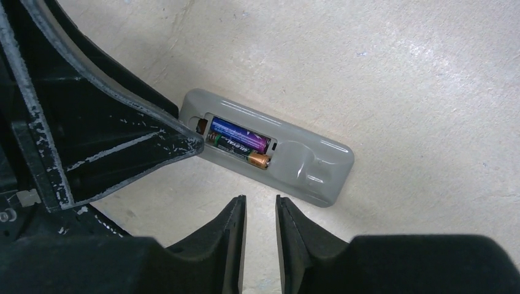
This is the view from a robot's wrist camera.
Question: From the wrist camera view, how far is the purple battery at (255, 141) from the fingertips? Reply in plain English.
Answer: The gap between the jaw tips and the purple battery at (255, 141) is about 2.1 in.

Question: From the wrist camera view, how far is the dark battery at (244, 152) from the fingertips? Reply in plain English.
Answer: The gap between the jaw tips and the dark battery at (244, 152) is about 2.0 in.

